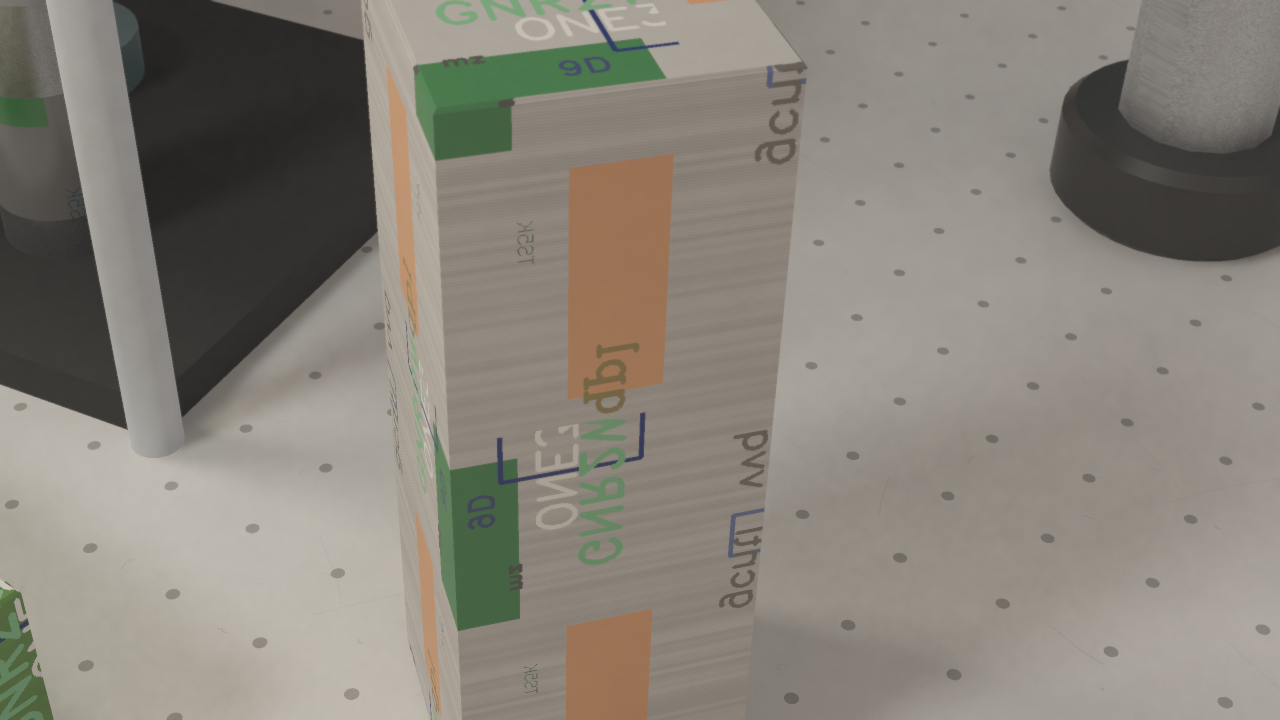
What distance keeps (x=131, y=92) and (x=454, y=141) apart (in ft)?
1.335

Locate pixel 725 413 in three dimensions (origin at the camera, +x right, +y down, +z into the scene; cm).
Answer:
(1.7, 1.1, 36.4)

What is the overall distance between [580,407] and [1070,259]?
0.328 metres

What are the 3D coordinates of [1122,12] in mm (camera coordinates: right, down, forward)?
(210, -151, 784)

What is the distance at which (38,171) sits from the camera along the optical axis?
0.569 metres

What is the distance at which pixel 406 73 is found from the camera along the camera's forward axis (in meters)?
0.323

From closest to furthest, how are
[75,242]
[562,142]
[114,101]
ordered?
[562,142], [114,101], [75,242]

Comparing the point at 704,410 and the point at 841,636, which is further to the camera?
the point at 841,636

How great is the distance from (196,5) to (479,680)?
0.428 meters

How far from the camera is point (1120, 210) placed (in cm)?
63.0

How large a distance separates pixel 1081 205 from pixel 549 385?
0.351 metres

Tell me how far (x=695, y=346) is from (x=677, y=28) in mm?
62

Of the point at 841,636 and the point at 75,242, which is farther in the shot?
the point at 75,242

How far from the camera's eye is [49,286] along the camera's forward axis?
578mm

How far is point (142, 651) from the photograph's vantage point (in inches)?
18.74

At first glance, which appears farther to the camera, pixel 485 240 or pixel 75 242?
pixel 75 242

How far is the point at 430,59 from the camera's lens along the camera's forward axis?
315 millimetres

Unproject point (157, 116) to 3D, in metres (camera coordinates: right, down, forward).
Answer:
(-0.177, -0.090, 0.663)

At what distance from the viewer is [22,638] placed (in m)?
0.404

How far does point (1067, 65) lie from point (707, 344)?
0.442 m

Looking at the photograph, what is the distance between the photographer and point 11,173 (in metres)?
0.571

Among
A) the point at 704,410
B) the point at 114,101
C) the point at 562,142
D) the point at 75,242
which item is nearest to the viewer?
the point at 562,142

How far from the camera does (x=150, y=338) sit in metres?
0.511
